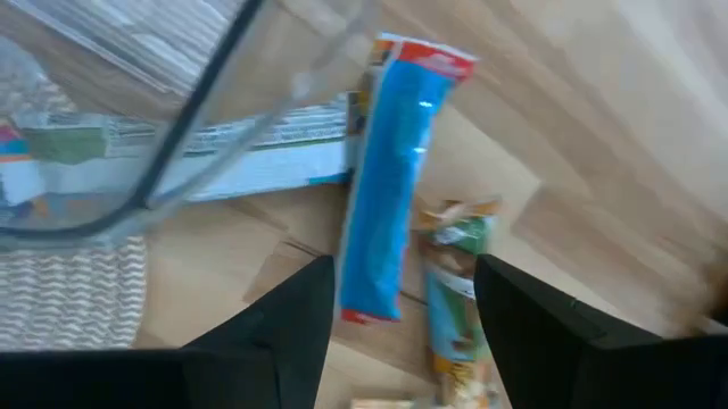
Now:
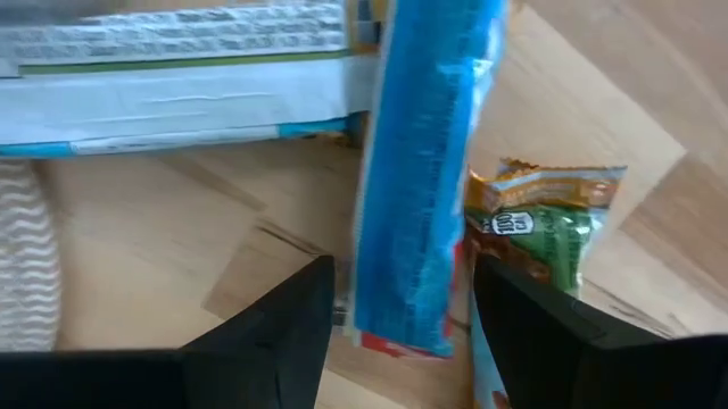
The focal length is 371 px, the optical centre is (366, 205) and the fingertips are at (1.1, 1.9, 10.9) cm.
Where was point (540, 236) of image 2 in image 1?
[466, 240]
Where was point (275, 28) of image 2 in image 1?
[310, 127]
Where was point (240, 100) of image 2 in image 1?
[288, 166]
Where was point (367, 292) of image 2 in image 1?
[350, 280]
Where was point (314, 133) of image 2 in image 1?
[326, 182]
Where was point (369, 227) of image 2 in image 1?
[353, 238]
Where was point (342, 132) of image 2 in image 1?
[341, 181]
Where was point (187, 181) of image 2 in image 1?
[239, 214]
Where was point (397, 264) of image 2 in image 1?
[370, 259]
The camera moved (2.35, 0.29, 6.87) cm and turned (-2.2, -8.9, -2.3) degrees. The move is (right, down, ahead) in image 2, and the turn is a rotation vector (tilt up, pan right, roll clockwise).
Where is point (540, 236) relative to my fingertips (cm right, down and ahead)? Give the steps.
Same point in image 1: (466, 240)
Lens distortion: small, but the shift is too small to rely on once the turn is undone
Depth by eye ~ 10.6 cm
Right of the camera = (x - centre x) * depth / focal length = (540 - 366) * 10.6 / 371 = 5.0 cm
Down from the camera = (y - centre y) * depth / focal length = (236 - 205) * 10.6 / 371 = 0.9 cm
From the fingertips = (right, down, depth) - fingertips = (5.0, 0.9, 10.6) - (1.1, 1.9, 10.9) = (3.9, -1.0, -0.3) cm
Between the fingers? maybe
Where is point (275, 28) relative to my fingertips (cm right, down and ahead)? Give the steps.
Same point in image 1: (310, 127)
Lens distortion: small
Without the rotation = (310, 127) rotated by (2.2, 8.9, 2.3) degrees = (371, 112)
Shift in x = 371 - 275 = 96 px
Pixels from centre = 371 - 366 = 5 px
Depth = (focal length * move right - pixels from centre * move ahead) / shift = (371 * 2.35 - 5 * 6.87) / 96 = (871.85 - 34.35) / 96 = 837.5 / 96 = 8.7 cm
Right of the camera = (x - centre x) * depth / focal length = (275 - 366) * 8.7 / 371 = -2.1 cm
Down from the camera = (y - centre y) * depth / focal length = (28 - 205) * 8.7 / 371 = -4.2 cm
From the fingertips = (right, down, depth) - fingertips = (-2.1, -4.2, 8.7) - (1.1, 1.9, 10.9) = (-3.2, -6.1, -2.2) cm
Between the fingers? no
